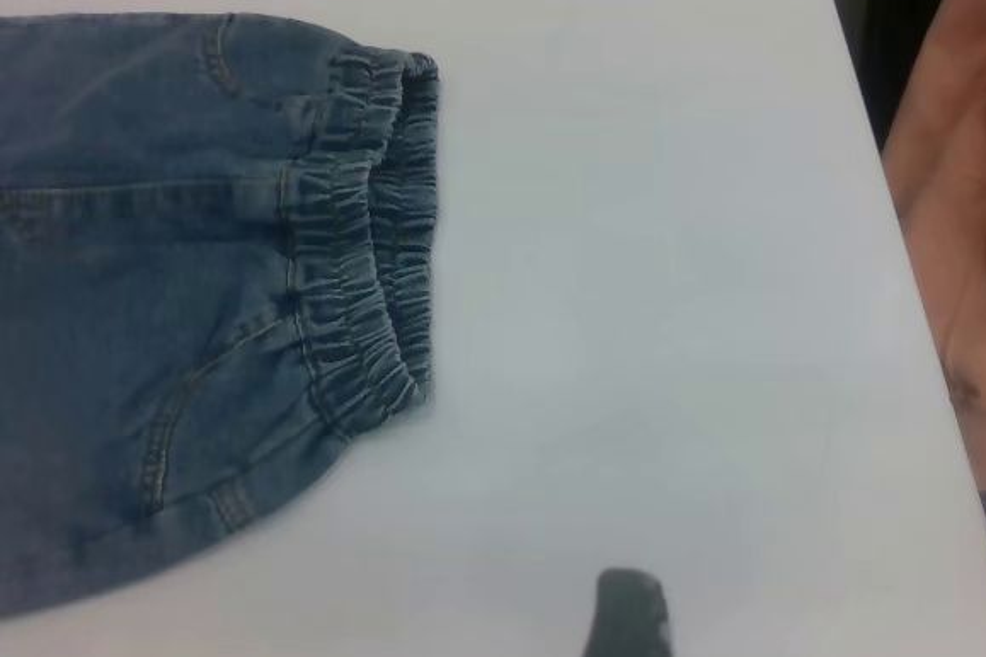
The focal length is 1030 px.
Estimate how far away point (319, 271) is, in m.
0.50
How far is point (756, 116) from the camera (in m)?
0.57
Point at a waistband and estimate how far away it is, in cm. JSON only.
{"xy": [358, 235], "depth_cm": 51.1}
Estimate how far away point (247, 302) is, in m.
0.49
